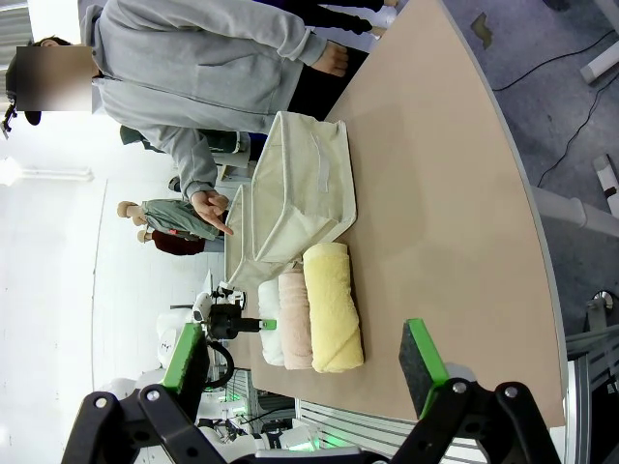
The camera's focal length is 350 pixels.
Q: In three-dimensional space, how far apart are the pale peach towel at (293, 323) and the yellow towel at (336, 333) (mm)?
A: About 181 mm.
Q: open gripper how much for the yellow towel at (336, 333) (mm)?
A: About 75 mm.
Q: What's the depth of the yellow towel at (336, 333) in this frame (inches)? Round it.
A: About 21 in.
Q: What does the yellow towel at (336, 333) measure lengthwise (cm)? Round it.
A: About 21 cm.
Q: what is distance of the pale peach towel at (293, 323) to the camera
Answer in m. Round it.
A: About 0.70 m.
